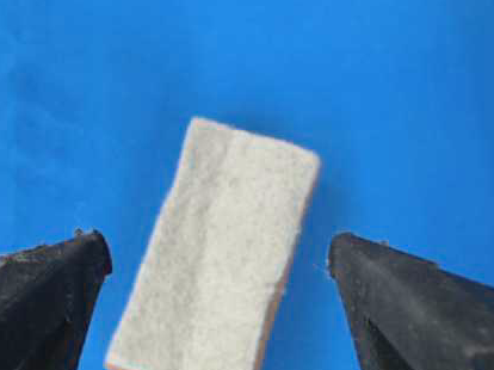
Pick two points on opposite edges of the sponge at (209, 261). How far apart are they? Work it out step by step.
Actual span ≈ 5.6 cm
Edge pixels: (148, 244), (284, 283)
Span in the image = √((284 - 148)² + (283 - 244)²) = 141 px
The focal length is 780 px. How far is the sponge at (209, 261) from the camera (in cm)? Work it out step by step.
Distance from the camera = focal length · actual span / span in the image = 780 · 5.6 / 141 = 31.0 cm
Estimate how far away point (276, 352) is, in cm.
31.6
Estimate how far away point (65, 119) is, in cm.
34.4
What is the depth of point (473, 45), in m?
0.362
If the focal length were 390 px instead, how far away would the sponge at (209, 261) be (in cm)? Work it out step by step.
Distance from the camera = focal length · actual span / span in the image = 390 · 5.6 / 141 = 15.5 cm
